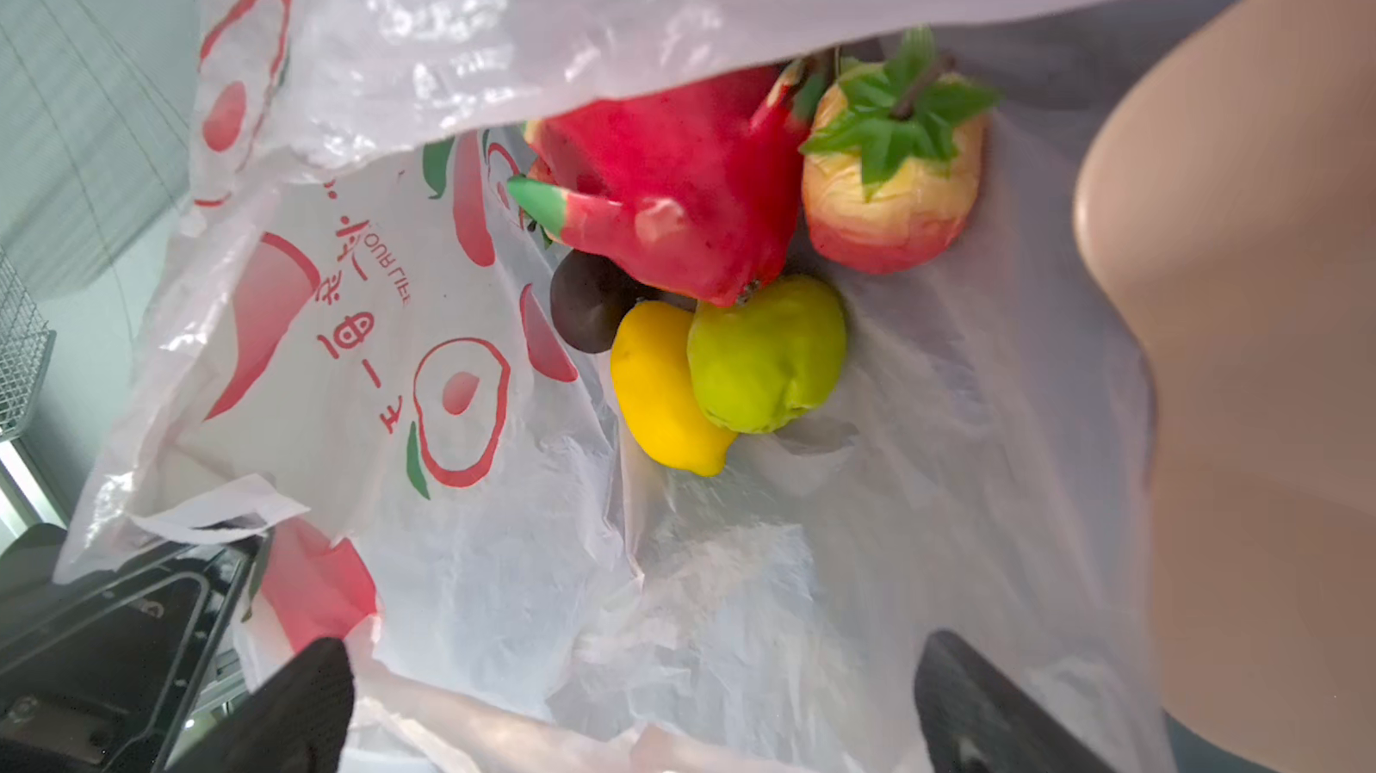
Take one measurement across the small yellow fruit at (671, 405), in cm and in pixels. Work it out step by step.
Actual size: about 8.0 cm
Edges: (635, 307), (697, 473)
Size in pixels = sqrt((697 - 635)^2 + (473 - 307)^2) = 177 px
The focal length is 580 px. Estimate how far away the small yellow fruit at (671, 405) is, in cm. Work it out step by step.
Depth = focal length * actual size / size in pixels = 580 * 8.0 / 177 = 26.2 cm
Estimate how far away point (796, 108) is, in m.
0.17
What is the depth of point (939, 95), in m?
0.15
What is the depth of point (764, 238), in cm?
18.5
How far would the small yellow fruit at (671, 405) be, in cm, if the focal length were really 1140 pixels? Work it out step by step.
Depth = focal length * actual size / size in pixels = 1140 * 8.0 / 177 = 51.5 cm
